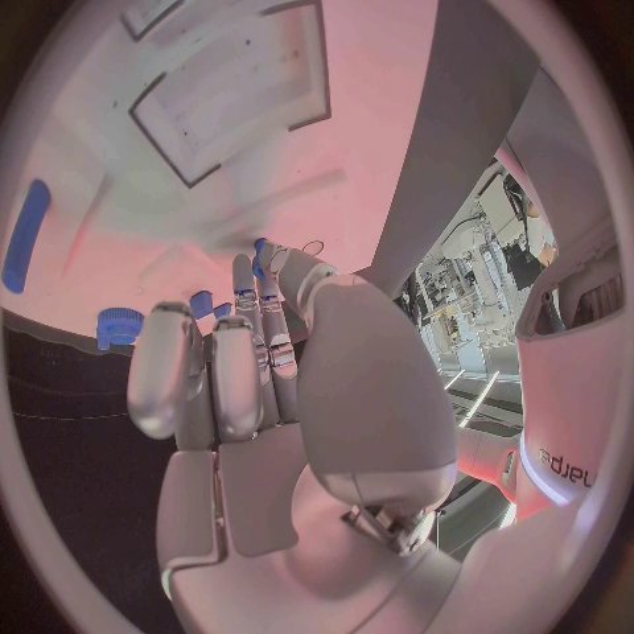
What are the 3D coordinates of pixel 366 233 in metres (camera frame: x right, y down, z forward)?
(0.059, -0.071, 0.177)

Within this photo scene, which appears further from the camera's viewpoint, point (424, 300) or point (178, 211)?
point (424, 300)

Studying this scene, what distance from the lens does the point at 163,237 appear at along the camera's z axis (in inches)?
3.53

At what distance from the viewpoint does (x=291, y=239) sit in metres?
0.143

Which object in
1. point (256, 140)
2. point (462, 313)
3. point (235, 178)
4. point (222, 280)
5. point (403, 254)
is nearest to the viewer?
point (256, 140)

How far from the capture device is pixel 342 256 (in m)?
0.204

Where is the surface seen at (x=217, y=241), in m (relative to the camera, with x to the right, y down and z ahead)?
(-0.068, -0.043, 0.114)

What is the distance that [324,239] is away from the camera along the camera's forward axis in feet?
0.529

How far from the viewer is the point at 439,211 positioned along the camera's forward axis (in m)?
0.180

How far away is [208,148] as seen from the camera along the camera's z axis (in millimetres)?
50

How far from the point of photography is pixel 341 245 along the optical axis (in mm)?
181

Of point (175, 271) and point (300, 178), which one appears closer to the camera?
point (300, 178)

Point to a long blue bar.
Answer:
(24, 234)

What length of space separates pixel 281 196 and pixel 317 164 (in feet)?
0.090

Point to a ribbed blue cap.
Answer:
(115, 326)

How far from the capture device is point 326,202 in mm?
122

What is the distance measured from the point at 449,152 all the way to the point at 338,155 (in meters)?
0.108

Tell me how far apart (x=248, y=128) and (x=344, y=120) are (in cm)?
5.3

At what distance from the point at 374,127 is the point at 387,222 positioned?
104 mm
